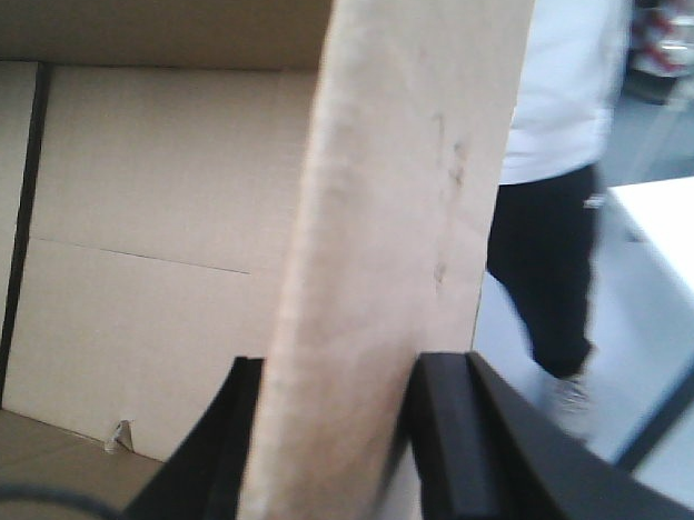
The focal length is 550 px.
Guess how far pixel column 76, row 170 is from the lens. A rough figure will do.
39 centimeters.
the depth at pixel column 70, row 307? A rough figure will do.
39 centimeters.
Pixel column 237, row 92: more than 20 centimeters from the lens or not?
Yes.
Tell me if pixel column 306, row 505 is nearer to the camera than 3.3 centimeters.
No.
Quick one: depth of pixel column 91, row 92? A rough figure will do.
39 centimeters.
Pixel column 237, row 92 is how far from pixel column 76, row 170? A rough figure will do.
13 centimeters.
